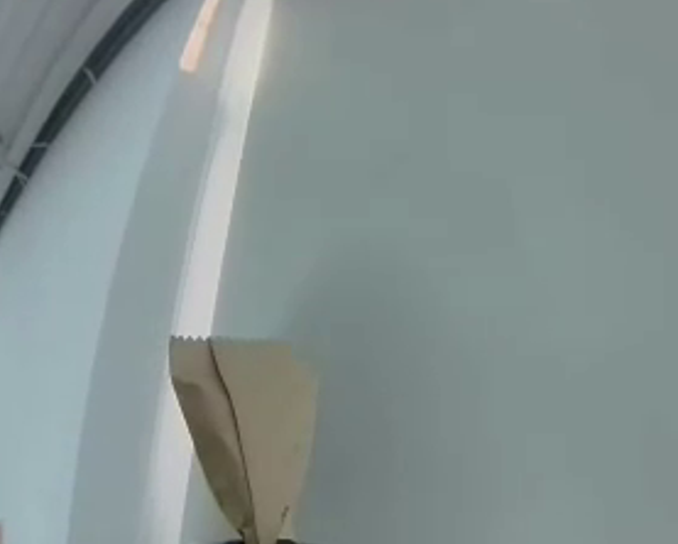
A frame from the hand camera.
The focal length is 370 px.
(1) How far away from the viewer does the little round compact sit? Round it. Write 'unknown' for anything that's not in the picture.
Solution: unknown
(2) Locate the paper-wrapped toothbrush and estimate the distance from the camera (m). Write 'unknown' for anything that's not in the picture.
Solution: (250, 437), 0.09 m
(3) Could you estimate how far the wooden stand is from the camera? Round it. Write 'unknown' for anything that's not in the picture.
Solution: unknown
